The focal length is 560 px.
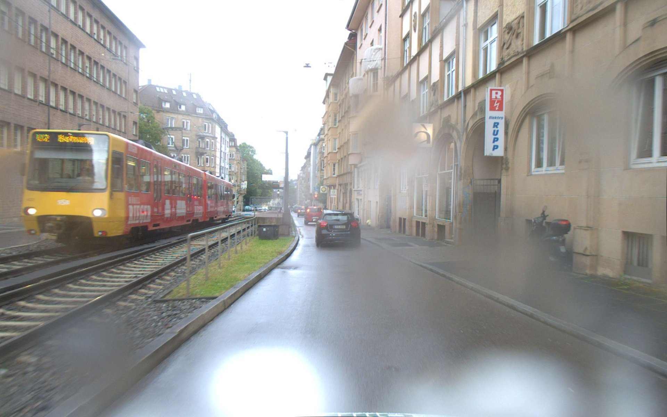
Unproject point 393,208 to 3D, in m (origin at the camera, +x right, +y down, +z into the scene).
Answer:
(3.29, 0.21, 33.87)

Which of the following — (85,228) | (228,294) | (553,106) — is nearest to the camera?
(228,294)

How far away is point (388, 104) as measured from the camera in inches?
1457

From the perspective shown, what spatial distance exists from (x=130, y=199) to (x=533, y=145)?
12549mm

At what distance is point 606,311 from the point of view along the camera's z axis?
8.12 metres

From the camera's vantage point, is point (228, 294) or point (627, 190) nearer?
point (228, 294)

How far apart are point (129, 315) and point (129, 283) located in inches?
153

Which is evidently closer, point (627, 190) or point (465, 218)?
point (627, 190)

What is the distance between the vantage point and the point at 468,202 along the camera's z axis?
20503mm

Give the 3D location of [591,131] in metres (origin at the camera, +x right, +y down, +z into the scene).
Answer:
(5.31, -1.47, 11.81)

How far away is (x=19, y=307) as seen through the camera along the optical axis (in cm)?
861

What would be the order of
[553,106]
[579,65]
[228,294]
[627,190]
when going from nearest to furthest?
[228,294] → [627,190] → [579,65] → [553,106]

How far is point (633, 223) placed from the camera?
10548 mm

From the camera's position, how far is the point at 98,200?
54.9ft

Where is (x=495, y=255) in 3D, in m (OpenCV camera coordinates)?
(4.60, 1.42, 16.47)

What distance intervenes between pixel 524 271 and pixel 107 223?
11.9 m

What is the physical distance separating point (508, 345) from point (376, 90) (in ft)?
123

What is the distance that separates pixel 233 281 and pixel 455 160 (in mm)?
13695

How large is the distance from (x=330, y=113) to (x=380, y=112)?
3935cm

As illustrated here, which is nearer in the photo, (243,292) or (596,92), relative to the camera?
(243,292)

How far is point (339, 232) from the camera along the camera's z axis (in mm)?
21553

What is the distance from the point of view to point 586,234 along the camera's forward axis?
38.8ft

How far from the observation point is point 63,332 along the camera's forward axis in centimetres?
675
